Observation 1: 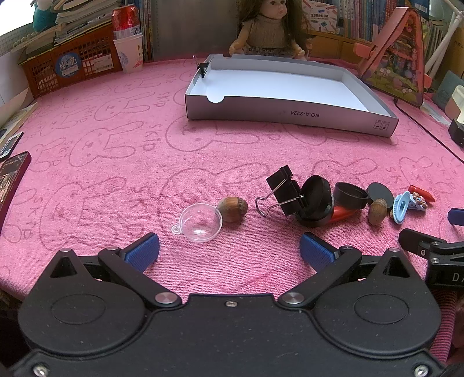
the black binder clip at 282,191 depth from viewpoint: 154 mm
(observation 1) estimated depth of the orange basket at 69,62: 428 mm
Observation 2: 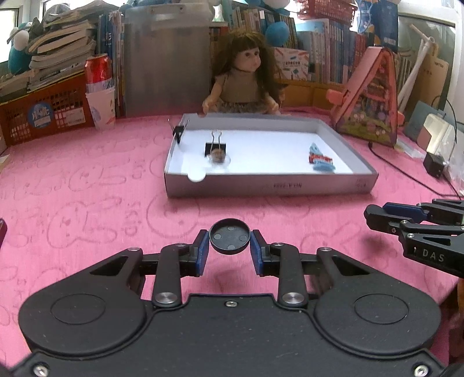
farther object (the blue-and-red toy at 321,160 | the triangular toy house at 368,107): The triangular toy house
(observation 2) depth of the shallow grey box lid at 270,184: 258 mm
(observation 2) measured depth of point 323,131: 436 mm
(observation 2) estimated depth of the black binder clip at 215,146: 344 mm
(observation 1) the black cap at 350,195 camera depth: 159 mm
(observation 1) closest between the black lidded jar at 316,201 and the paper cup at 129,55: The black lidded jar
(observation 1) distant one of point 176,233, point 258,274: Point 176,233
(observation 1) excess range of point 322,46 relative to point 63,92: 77 mm
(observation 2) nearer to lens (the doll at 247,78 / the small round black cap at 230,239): The small round black cap
